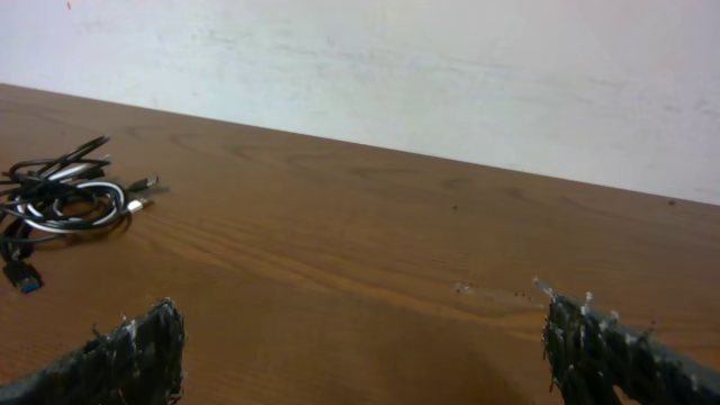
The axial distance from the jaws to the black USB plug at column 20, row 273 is 18 centimeters.
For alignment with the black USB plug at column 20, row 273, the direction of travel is left.
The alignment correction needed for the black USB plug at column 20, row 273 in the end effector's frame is 29 centimeters to the left and 11 centimeters down.
